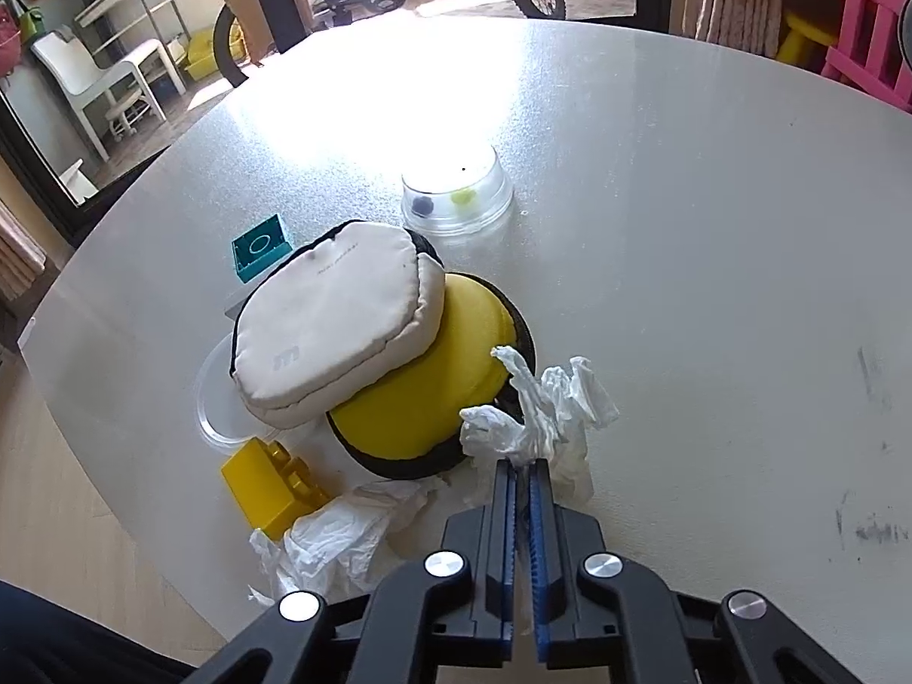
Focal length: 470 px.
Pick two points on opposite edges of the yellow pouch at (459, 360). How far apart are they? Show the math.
Actual size ~ 7.2 cm
Edge pixels: (369, 468), (509, 302)
Size in the image = sqrt((509 - 369)**2 + (468 - 302)**2) = 217 px
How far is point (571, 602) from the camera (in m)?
0.074
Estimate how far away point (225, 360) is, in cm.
20.3
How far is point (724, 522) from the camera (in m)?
0.143
